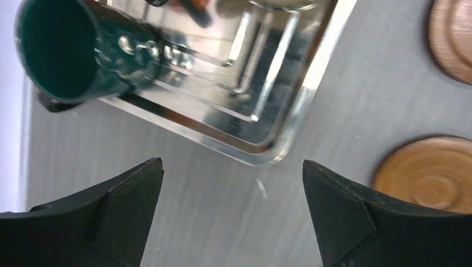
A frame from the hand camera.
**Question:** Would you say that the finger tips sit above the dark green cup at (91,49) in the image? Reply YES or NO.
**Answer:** NO

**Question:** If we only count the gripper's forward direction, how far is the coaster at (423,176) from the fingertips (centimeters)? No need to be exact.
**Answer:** 3 cm

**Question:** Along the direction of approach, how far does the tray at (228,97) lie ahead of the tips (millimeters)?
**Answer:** 114 mm

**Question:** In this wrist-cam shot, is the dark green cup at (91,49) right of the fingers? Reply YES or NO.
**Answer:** NO

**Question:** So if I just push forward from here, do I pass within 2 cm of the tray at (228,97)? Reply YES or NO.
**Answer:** NO

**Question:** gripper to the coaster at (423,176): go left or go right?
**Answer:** Right

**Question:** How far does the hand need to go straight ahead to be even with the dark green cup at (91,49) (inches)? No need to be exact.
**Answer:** 6 in

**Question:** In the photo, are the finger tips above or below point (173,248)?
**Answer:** Above

